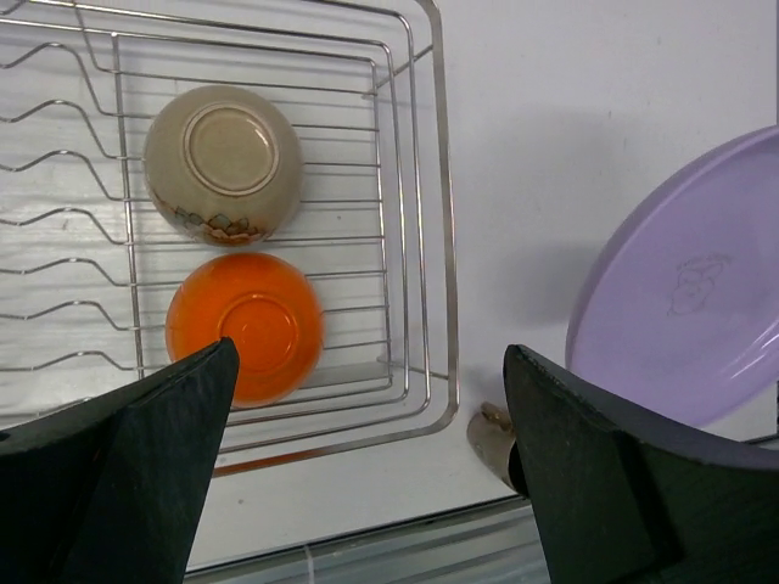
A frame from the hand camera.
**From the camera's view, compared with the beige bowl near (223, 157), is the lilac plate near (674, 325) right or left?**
right

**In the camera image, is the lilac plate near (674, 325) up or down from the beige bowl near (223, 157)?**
down

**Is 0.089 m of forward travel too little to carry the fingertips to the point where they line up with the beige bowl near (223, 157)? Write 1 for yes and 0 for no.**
1

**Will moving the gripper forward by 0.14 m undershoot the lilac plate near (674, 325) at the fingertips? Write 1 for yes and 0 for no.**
0

